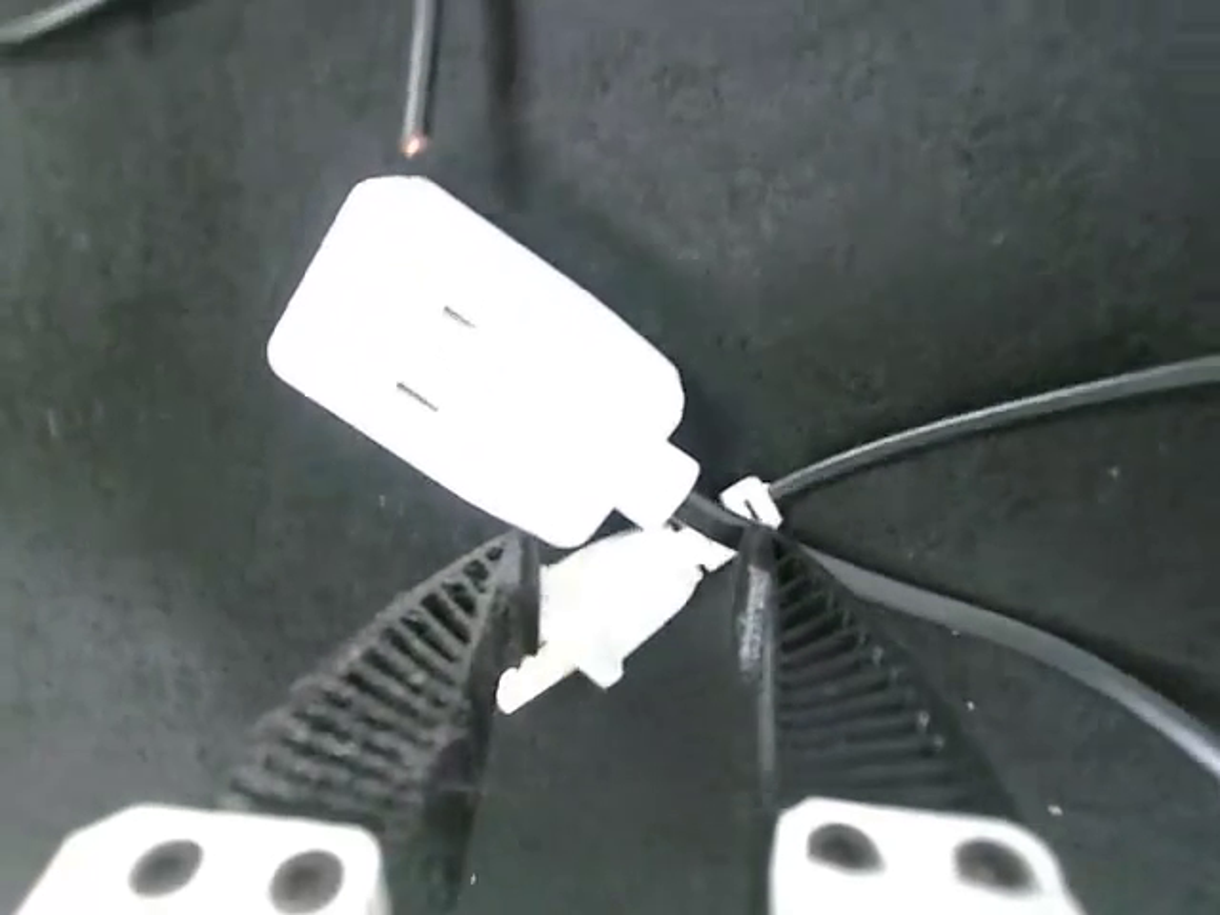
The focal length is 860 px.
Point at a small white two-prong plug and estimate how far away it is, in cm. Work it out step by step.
Pixel: (593, 610)
Edges: (547, 567), (636, 648)
Span in the image = sqrt((636 - 547)^2 + (648 - 567)^2) = 120 px
Actual span ≈ 1.8 cm
Depth = focal length * actual span / span in the image = 860 * 1.8 / 120 = 12.9 cm
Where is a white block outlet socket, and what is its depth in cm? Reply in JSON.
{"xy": [479, 391], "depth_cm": 11.3}
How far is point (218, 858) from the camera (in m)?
0.073
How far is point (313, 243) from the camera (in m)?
0.125
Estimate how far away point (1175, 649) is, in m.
0.125
